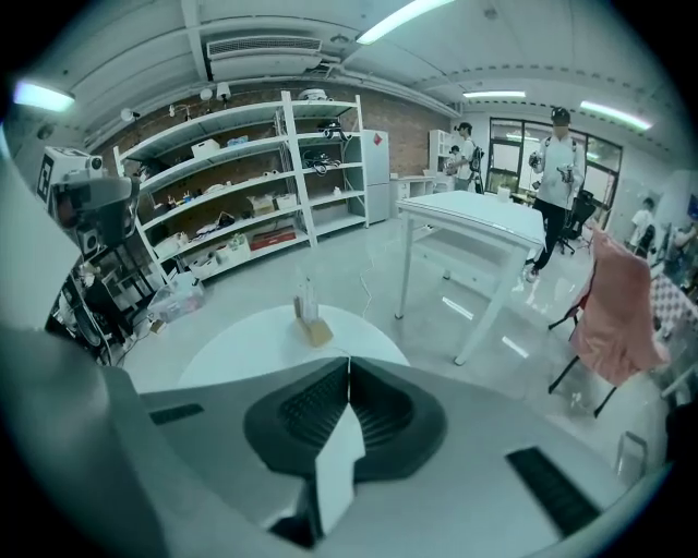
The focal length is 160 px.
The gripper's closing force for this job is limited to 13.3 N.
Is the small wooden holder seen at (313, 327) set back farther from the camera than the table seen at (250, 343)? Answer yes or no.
No
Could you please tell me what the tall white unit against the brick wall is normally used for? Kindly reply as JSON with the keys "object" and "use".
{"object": "white shelving unit", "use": "storing and organising items on its shelves"}
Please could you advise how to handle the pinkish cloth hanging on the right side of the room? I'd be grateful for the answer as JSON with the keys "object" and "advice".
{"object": "pinkish cloth", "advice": "Pinch a fold of the fabric gently and lift it slowly, making sure it does not snag on whatever is supporting it."}
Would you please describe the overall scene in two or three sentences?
This is a wide fisheye view of a bright indoor workspace with a shiny pale floor and ceiling strip lights. Several people are in the room, mostly towards the right and the back. Furniture and assorted equipment are spread around, and part of the robot or gripper fills the bottom of the view.
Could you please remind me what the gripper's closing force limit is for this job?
13.3 N
